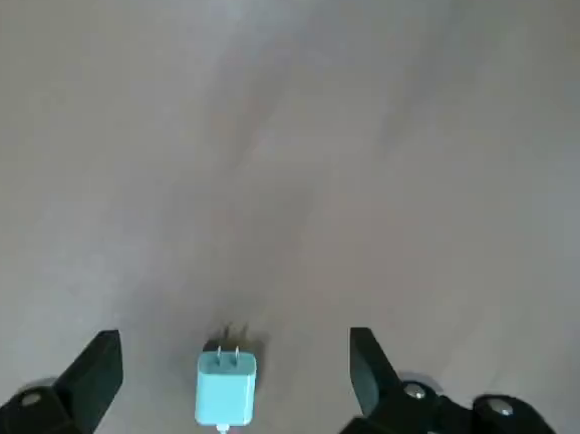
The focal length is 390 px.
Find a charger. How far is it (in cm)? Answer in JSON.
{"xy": [226, 376], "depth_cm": 27.1}
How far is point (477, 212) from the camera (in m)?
0.283
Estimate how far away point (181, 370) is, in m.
0.299
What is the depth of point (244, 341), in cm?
29.6
